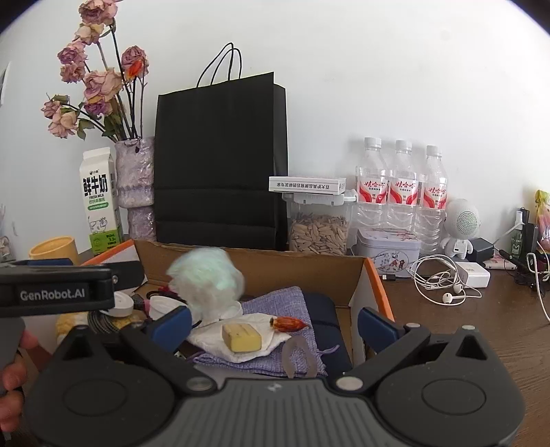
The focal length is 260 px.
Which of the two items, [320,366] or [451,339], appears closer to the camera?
[451,339]

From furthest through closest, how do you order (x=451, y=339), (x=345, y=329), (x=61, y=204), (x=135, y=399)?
(x=61, y=204), (x=345, y=329), (x=451, y=339), (x=135, y=399)

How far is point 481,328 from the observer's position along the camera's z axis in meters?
0.238

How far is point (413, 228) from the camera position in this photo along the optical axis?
440 mm

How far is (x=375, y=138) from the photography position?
41.9cm

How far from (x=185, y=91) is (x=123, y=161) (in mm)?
193

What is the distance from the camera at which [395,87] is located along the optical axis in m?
0.398

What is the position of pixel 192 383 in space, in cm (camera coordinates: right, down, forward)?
(-2.1, 3.3, 5.5)

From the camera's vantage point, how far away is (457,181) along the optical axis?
0.429 m

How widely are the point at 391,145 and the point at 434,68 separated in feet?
0.719

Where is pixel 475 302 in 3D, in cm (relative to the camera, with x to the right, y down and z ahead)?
(30.3, 8.1, 29.6)

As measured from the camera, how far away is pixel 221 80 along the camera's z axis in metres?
0.459

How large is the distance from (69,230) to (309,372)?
0.991m

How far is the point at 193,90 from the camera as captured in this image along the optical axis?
39.9 centimetres

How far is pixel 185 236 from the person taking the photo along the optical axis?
481 millimetres

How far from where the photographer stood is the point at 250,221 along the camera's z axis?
1.437ft

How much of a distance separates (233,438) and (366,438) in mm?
26

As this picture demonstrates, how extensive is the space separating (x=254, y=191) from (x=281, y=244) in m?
0.104

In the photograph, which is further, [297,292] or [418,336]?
[297,292]

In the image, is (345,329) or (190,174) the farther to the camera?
(190,174)

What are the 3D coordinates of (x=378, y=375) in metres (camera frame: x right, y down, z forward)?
(0.027, 0.034, 0.058)

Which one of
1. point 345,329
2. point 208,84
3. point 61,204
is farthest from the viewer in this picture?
point 61,204

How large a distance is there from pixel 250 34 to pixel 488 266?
2.349 ft
